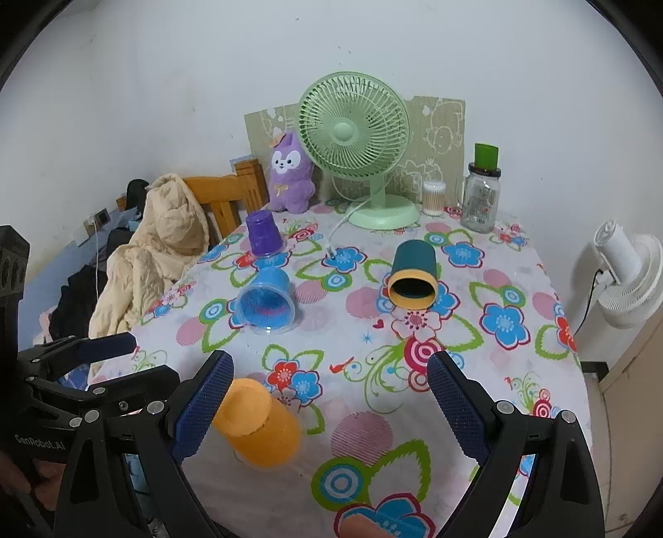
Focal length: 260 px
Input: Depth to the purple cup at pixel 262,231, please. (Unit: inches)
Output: Approx. 18.0 in
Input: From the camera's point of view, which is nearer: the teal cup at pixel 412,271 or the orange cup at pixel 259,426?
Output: The orange cup
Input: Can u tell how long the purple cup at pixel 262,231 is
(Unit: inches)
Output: Approx. 3.6 in
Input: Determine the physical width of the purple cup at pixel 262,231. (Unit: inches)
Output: Approx. 2.4 in
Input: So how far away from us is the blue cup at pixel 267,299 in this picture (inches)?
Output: Approx. 14.7 in
